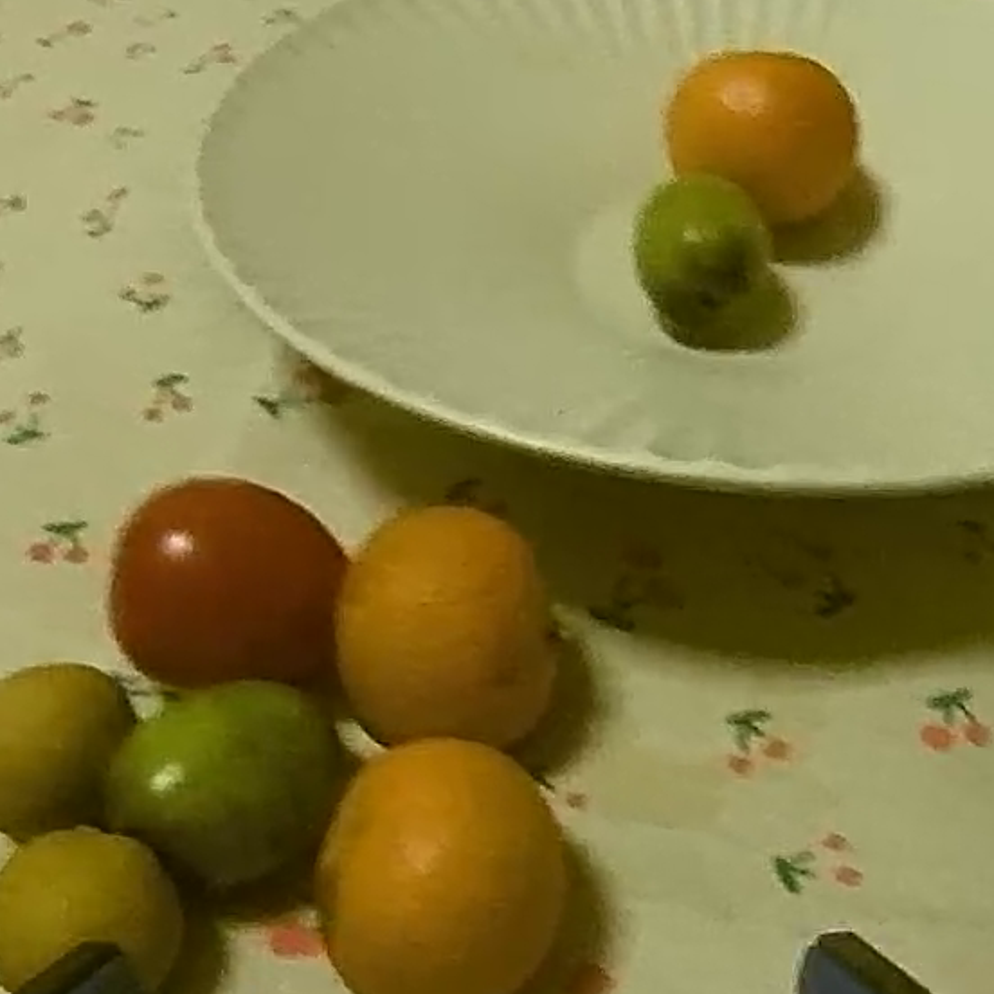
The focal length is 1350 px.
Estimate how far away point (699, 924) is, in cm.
17.6
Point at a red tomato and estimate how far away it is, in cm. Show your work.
Pixel: (220, 584)
Edge pixels: (110, 582), (339, 582)
Size in pixels = 339 - 110 = 229 px
True size: about 3.4 cm
Distance from the camera = focal length * true size / size in pixels = 1350 * 3.4 / 229 = 20.0 cm
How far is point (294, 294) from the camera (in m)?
0.214
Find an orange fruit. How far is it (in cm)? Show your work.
Pixel: (440, 868)
Edge pixels: (317, 881), (568, 881)
Size in pixels = 568 - 317 = 251 px
True size: about 3.1 cm
Distance from the camera = focal length * true size / size in pixels = 1350 * 3.1 / 251 = 16.7 cm
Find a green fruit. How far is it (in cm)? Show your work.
Pixel: (229, 778)
Edge pixels: (173, 862), (291, 688)
Size in pixels = sqrt((291 - 173)^2 + (862 - 688)^2) = 210 px
True size: about 2.8 cm
Distance from the camera = focal length * true size / size in pixels = 1350 * 2.8 / 210 = 18.0 cm
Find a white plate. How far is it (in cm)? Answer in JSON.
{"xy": [420, 186], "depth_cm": 26.7}
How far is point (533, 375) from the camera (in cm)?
22.0
